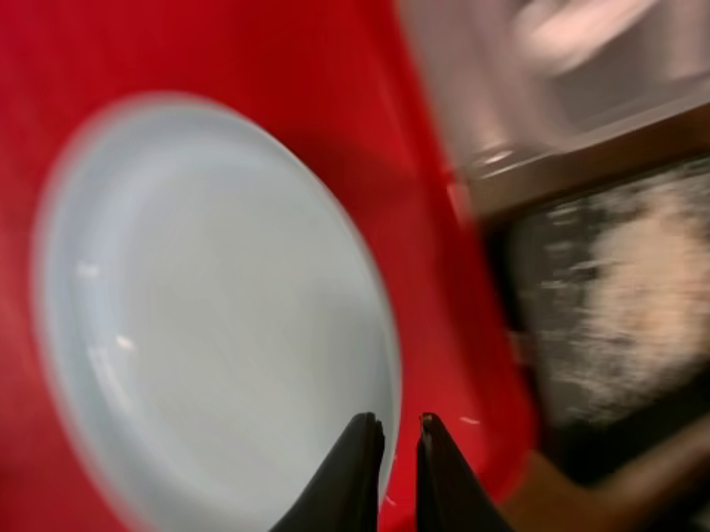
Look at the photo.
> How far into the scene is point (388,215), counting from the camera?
28.6 centimetres
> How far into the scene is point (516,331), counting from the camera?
28.9 centimetres
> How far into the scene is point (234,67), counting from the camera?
26.0 centimetres
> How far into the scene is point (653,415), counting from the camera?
33.5 centimetres
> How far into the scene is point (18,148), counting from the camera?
23.7 centimetres
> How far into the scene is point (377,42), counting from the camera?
27.7 centimetres
